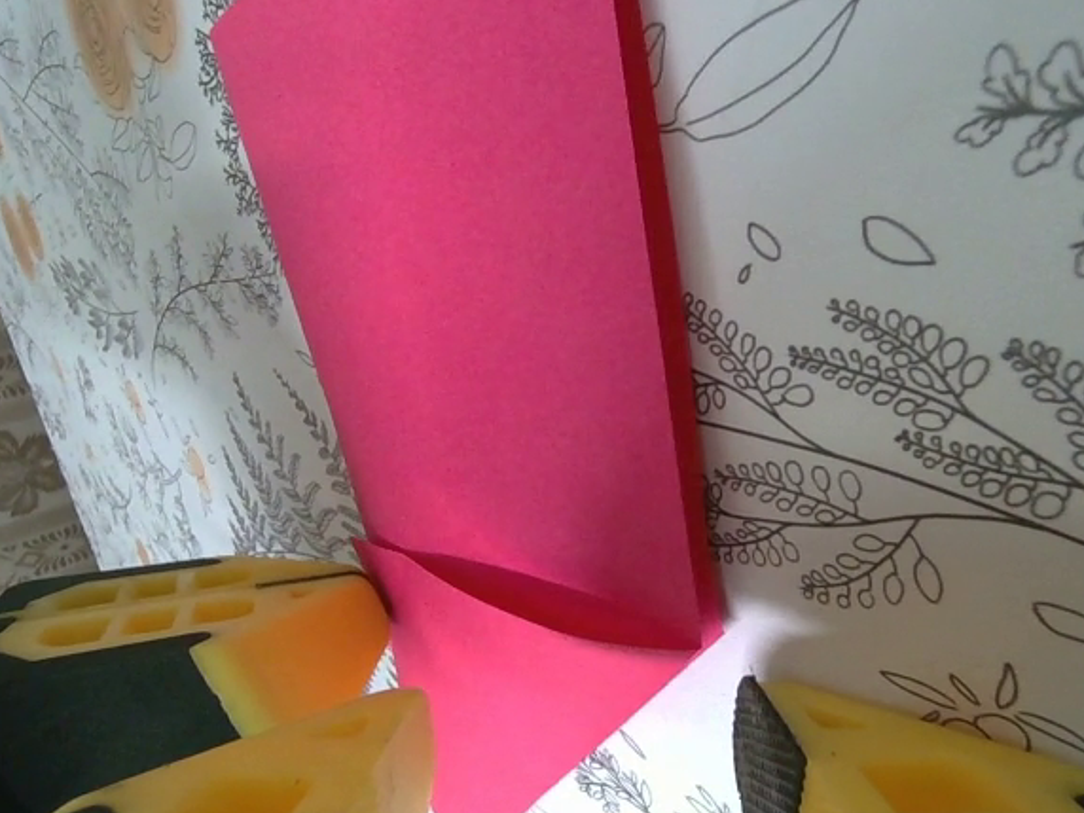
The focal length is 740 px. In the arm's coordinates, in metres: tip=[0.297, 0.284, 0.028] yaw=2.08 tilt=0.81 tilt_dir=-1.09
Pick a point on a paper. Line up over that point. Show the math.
Paper: at (453, 150)
Going straight down, the gripper lands at: (647, 673)
Offset right in the image ~ -0.034 m
Offset up in the image ~ 0.066 m
Image right, in the arm's axes = (cos(yaw), sin(yaw)) = (cos(2.08), sin(2.08)) = (-0.487, 0.873)
Image up, in the arm's axes = (-sin(yaw), cos(yaw)) = (-0.873, -0.487)
Move = offset right * image right + offset up * image up = -0.034 * (-0.487, 0.873) + 0.066 * (-0.873, -0.487) = (-0.041, -0.062) m
Target = tip + move = (0.297, 0.284) + (-0.041, -0.062) = (0.256, 0.222) m
Length of the move = sqrt((-0.041)**2 + (-0.062)**2) = 0.074 m
Lined up to begin with (within 0.02 m)? 0.074 >= 0.02, so no
